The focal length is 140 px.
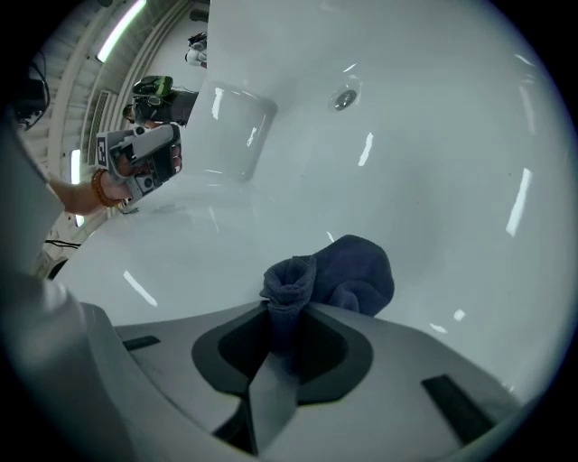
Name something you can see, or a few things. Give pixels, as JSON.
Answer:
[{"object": "inner bathtub", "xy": [433, 135]}, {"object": "bunched dark blue cloth", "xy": [353, 272]}, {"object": "drain", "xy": [341, 97]}]

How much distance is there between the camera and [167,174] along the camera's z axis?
21.1 cm
